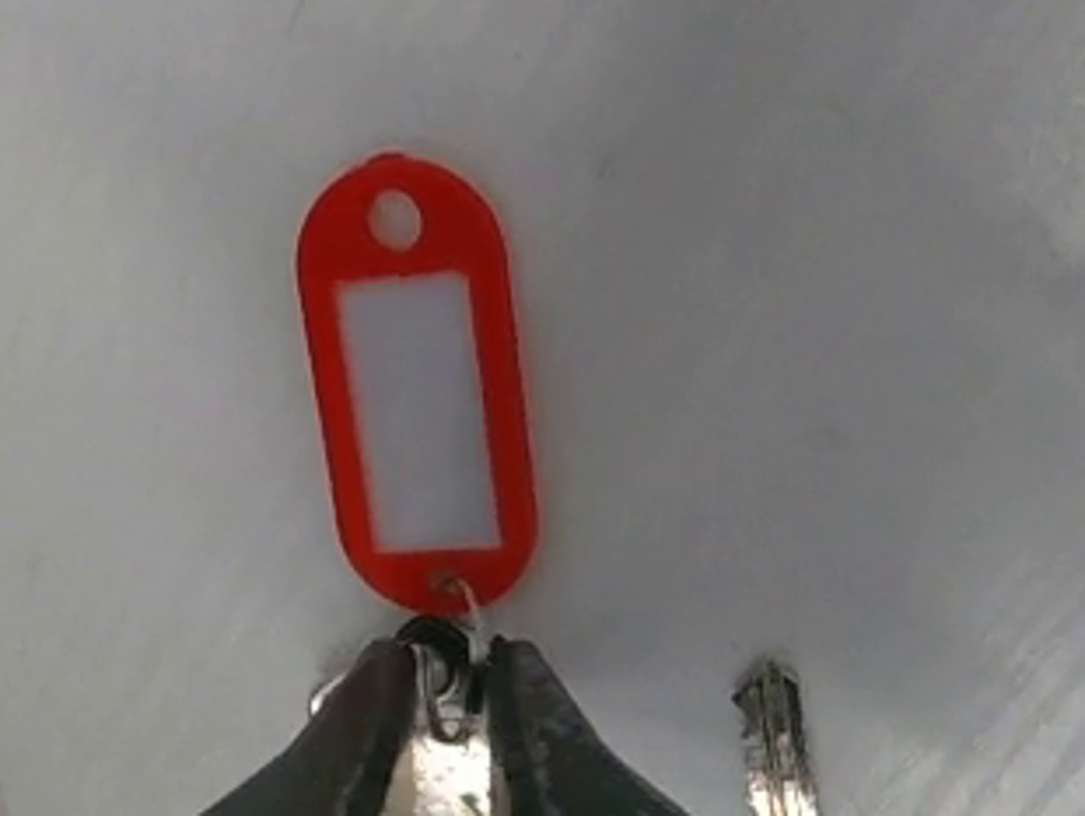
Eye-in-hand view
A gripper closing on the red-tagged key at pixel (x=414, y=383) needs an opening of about 0.9 inches.
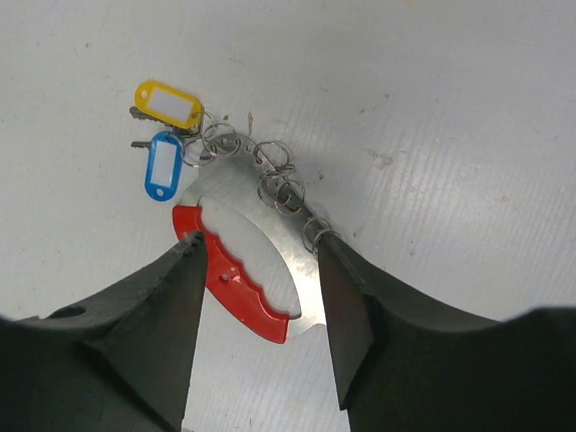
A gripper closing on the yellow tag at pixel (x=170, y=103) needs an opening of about 1.0 inches.
